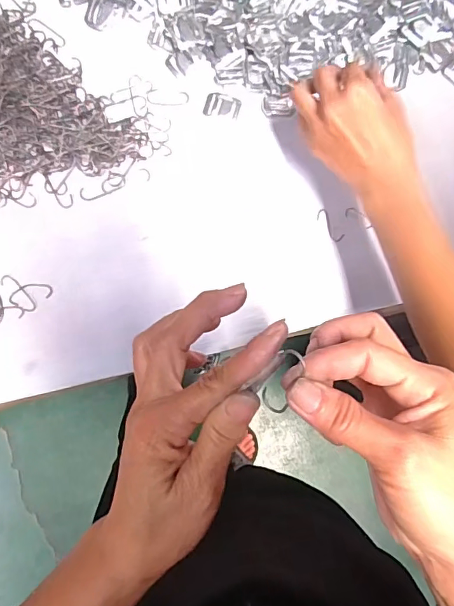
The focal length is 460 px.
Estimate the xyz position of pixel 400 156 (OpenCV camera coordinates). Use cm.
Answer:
(13.2, -11.1, 34.8)

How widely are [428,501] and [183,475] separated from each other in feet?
0.35

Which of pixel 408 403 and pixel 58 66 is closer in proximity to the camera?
pixel 408 403

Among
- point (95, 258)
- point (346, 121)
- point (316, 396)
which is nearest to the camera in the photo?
point (316, 396)

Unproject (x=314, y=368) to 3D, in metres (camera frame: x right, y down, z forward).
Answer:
(0.040, 0.030, 0.208)

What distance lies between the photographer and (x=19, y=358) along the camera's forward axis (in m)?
0.40

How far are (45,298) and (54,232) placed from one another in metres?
0.06

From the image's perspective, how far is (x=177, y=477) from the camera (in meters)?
0.21

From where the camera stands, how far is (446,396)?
203 millimetres

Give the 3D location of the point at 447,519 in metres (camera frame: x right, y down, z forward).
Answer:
(0.089, 0.088, 0.186)

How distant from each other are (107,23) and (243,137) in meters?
0.17

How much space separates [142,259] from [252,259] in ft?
0.34

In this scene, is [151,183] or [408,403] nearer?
[408,403]

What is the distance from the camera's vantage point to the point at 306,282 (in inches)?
17.59

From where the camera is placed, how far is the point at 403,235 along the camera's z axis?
13.51 inches

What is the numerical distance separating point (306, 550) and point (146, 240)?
0.29 m

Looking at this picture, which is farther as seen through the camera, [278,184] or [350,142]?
[278,184]

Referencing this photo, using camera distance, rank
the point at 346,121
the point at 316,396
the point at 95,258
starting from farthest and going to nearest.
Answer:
the point at 95,258 > the point at 346,121 > the point at 316,396

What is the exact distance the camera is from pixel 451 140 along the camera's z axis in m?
0.47

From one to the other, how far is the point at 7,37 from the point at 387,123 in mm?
351

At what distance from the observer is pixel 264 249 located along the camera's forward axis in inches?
17.60

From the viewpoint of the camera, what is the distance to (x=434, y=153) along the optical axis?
472mm

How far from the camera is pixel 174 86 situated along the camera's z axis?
444 mm
